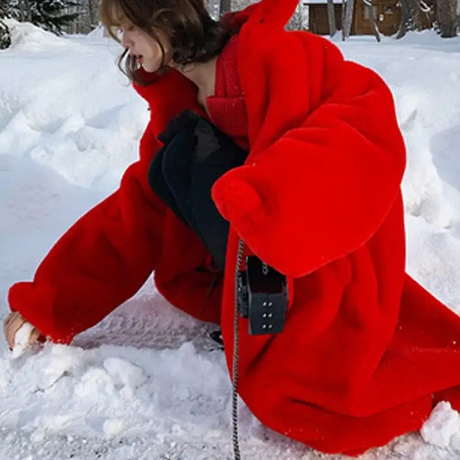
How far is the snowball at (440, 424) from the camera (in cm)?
131.1
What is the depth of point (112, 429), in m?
1.390
